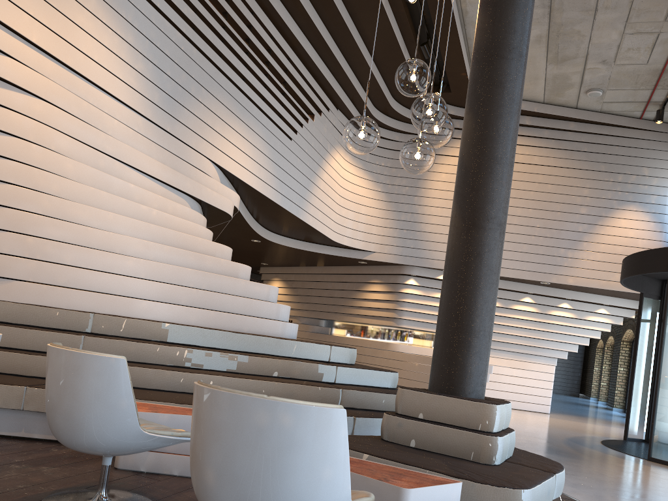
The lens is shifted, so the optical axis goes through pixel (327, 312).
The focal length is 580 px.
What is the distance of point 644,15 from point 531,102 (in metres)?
3.14

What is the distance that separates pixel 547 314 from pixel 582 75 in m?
4.85

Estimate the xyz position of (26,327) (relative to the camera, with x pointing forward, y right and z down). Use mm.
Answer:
(4405, -2305, 110)

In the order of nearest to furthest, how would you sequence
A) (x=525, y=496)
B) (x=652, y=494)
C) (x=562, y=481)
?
1. (x=525, y=496)
2. (x=562, y=481)
3. (x=652, y=494)

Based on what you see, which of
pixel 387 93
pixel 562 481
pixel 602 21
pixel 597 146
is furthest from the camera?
pixel 597 146

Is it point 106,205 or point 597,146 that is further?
point 597,146

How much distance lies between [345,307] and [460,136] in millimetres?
4541

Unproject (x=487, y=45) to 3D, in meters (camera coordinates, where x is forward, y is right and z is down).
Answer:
(3.87, 1.08, -1.79)

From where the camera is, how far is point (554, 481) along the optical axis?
11.2ft

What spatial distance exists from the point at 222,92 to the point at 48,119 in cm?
274

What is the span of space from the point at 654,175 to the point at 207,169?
9.14 meters

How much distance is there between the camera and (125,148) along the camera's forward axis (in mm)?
5417

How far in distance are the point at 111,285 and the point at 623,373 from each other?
57.0ft

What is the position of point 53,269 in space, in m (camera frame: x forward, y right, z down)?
(4.61, -2.20, -0.35)

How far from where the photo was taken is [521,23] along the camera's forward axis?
152 inches

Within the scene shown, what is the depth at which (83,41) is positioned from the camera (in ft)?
15.9

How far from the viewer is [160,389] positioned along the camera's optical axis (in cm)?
450

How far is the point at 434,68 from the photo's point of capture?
2607 millimetres

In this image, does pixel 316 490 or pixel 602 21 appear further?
pixel 602 21

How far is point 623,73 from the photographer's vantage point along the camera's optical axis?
979 centimetres

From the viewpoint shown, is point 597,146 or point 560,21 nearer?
point 560,21

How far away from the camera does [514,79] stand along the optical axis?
12.6 feet

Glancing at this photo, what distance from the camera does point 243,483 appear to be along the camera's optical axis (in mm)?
1764
